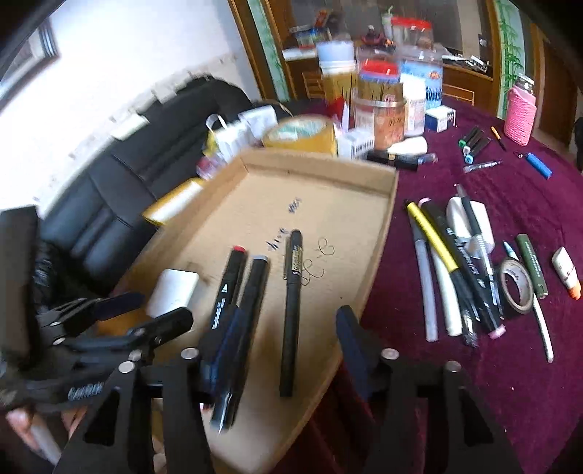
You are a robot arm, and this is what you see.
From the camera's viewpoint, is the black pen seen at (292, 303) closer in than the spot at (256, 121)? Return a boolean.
true
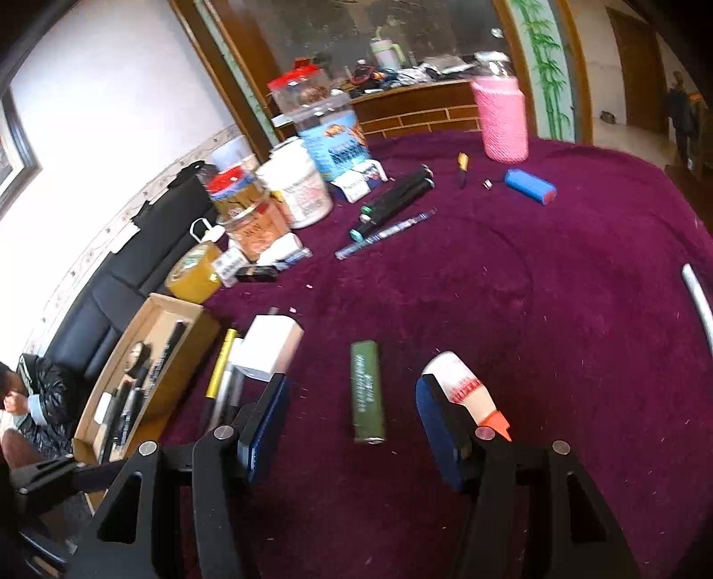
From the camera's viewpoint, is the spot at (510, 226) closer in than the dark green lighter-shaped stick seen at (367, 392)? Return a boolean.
false
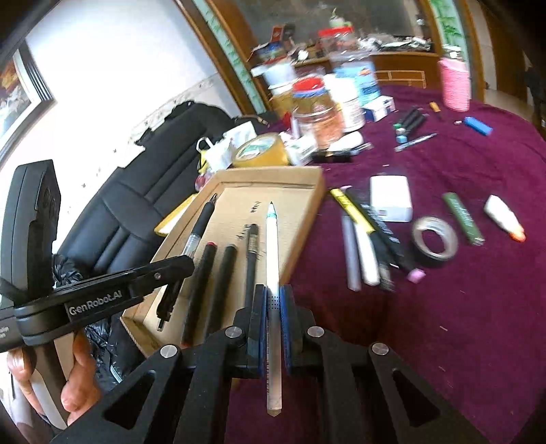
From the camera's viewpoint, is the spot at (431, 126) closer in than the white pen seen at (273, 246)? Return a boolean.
false
